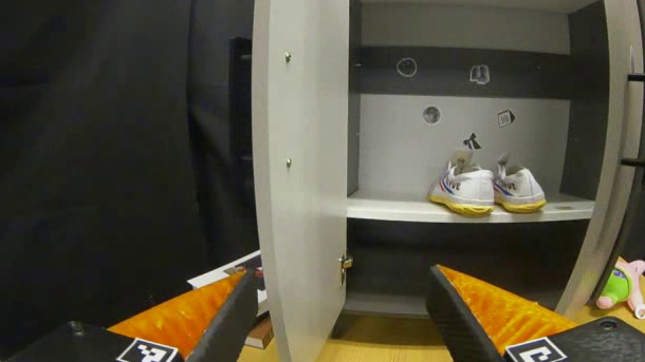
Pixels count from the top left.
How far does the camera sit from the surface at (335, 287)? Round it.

50 centimeters

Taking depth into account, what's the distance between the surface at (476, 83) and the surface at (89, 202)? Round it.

95 centimeters

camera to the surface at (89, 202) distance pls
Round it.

71 centimeters

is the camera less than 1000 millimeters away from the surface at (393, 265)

yes

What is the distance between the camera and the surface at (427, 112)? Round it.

64 centimeters

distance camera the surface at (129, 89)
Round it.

75 centimeters

